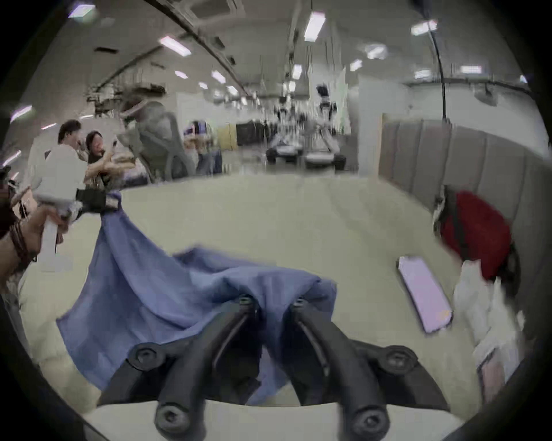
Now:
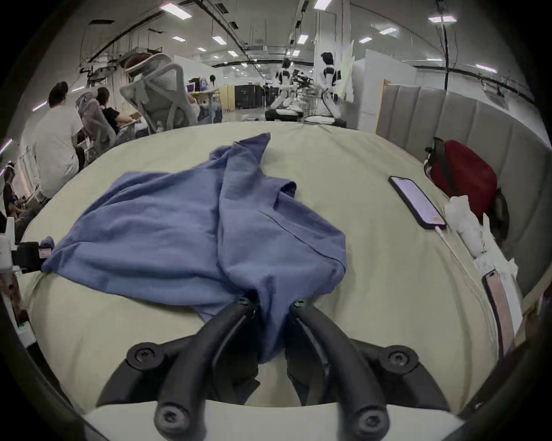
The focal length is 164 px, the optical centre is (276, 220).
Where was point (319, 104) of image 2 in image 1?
[317, 140]
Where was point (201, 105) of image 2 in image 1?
[199, 152]
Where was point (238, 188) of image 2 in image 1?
hidden
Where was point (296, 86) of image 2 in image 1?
[294, 123]
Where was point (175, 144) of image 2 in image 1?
[168, 211]
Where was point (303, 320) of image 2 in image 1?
on the gripper
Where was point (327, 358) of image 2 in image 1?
on the gripper
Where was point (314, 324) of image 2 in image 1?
on the gripper
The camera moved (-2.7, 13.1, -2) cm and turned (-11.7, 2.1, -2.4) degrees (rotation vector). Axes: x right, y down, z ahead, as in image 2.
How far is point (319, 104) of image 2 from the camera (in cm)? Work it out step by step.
Match in image 1: (317, 140)
Lens distortion: too large to triangulate
Depth by eye ~ 268.4 cm
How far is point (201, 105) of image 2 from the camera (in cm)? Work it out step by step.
Match in image 1: (199, 152)
Lens distortion: too large to triangulate
Depth by eye ~ 104.1 cm
